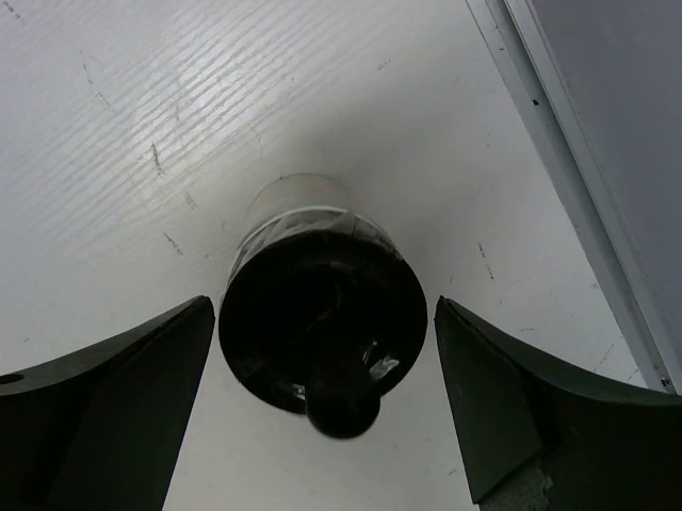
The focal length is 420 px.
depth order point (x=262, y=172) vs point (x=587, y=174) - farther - Point (x=587, y=174)
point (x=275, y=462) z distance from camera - 270 millimeters
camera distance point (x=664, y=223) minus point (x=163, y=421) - 177 millimeters
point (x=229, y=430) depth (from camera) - 257 millimeters
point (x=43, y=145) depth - 193 millimeters
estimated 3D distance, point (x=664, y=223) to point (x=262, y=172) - 274 millimeters
